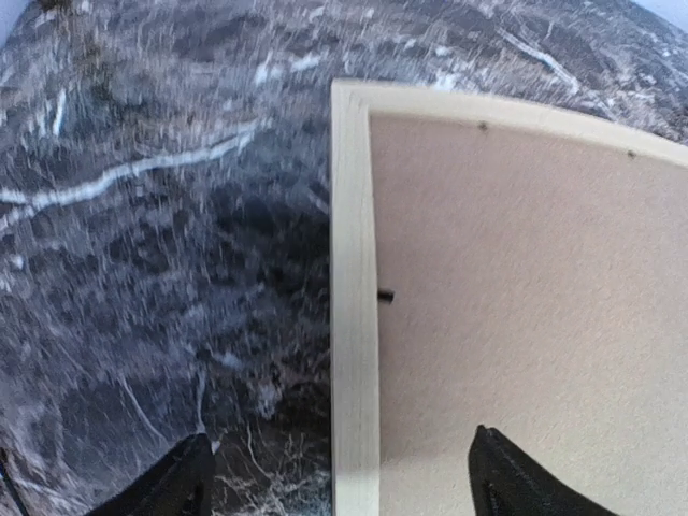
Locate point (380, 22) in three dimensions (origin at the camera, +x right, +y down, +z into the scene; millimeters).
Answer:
(33, -171, 227)

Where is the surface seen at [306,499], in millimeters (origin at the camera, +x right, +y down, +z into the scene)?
(-13, 113, 149)

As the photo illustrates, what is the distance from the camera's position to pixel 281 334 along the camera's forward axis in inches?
6.63

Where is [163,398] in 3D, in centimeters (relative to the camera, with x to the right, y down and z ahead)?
(-8.2, 6.7, 15.6)

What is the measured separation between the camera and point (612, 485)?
13.6 centimetres

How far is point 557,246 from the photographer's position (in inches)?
6.65

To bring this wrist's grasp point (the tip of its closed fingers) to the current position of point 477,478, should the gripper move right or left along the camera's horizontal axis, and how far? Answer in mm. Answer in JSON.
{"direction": "right", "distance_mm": 42}

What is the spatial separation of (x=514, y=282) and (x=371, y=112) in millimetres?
110

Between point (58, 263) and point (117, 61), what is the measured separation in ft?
0.49

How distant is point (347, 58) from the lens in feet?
0.70

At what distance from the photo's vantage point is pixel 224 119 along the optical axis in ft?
0.65

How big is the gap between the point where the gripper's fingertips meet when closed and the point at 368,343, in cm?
6.0

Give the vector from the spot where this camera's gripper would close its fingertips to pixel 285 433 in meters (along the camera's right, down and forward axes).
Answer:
(-0.025, 0.027, 0.064)

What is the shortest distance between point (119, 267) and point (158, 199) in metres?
0.04

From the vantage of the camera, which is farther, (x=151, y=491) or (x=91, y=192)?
(x=91, y=192)

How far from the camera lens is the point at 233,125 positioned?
0.642ft

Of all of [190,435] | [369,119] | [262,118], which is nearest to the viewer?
[190,435]

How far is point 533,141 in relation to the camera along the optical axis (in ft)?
0.60

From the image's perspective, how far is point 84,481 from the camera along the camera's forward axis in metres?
0.14

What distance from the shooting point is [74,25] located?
21.8 cm

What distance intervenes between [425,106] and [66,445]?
0.873 feet

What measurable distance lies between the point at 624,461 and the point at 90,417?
0.953 feet

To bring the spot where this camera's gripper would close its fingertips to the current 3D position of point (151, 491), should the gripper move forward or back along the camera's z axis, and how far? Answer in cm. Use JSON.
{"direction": "back", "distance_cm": 3.0}

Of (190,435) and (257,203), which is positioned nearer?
(190,435)

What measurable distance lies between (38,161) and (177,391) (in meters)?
0.18

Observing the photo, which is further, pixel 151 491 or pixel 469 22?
pixel 469 22

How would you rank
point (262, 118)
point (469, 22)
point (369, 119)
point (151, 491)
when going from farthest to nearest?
point (469, 22) > point (262, 118) > point (369, 119) > point (151, 491)
